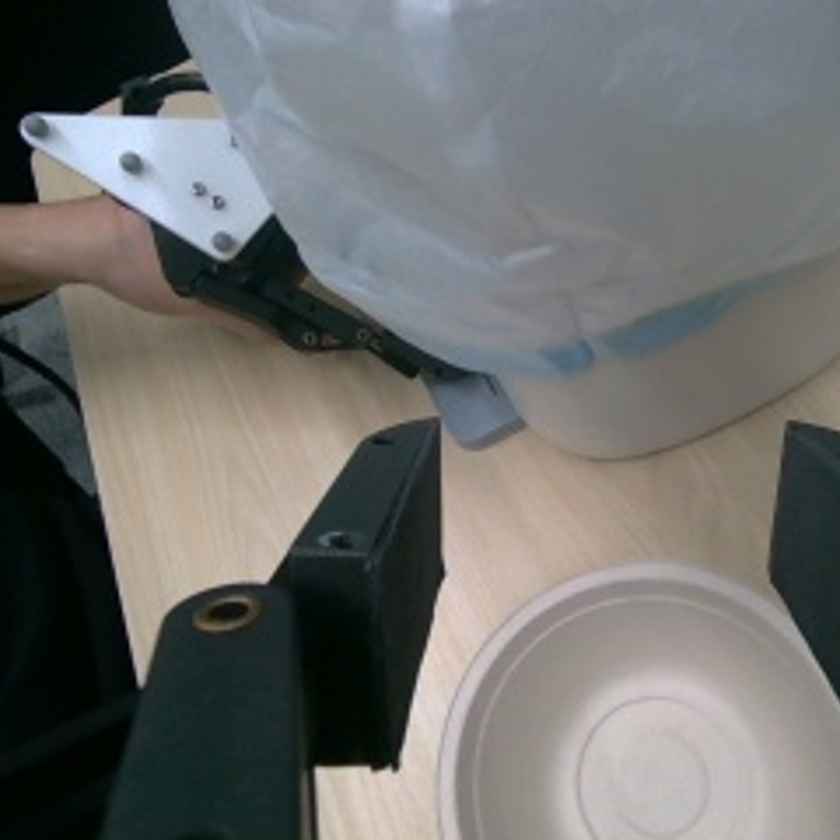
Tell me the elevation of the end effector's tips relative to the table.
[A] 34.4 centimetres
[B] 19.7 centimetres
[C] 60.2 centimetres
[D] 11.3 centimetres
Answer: [B] 19.7 centimetres
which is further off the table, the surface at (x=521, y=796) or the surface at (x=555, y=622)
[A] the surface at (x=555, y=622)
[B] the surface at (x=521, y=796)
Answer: [A] the surface at (x=555, y=622)
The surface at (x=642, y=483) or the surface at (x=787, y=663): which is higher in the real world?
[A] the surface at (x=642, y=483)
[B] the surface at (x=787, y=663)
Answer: [B] the surface at (x=787, y=663)
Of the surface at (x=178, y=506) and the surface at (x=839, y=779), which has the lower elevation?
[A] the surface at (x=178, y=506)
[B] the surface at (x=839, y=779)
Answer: [A] the surface at (x=178, y=506)
